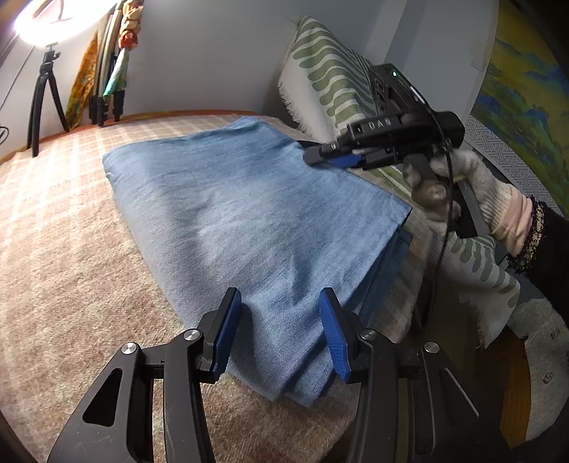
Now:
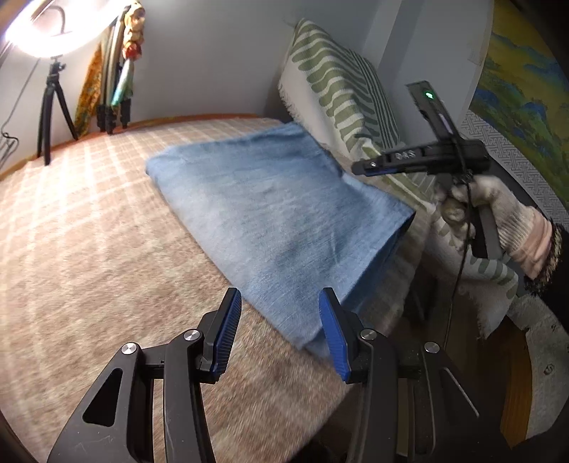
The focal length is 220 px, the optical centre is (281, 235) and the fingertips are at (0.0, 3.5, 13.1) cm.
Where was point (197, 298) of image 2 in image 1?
[176, 311]
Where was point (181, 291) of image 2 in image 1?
[157, 302]
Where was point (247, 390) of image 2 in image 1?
[234, 423]
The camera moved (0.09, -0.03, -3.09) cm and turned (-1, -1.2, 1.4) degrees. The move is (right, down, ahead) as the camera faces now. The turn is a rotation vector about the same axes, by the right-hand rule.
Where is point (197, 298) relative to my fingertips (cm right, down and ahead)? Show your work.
Same point in image 1: (176, 311)
Lens distortion: too large to triangulate
Depth by eye ~ 16.4 cm
Right of the camera ~ -6.8 cm
Down from the camera ~ 5.1 cm
Offset = (right, down, depth) - fingertips = (-6.8, 5.1, 16.4) - (0.0, 3.5, 13.1) = (-6.8, 1.6, 3.3) cm
Between the fingers? no
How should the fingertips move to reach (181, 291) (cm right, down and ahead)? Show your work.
Same point in image 1: (157, 302)
Lens distortion: too large to triangulate
Depth by eye ~ 16.4 cm
Right of the camera ~ -8.3 cm
Down from the camera ~ 4.6 cm
Offset = (right, down, depth) - fingertips = (-8.3, 4.6, 16.4) - (0.0, 3.5, 13.1) = (-8.3, 1.1, 3.3) cm
Between the fingers? no
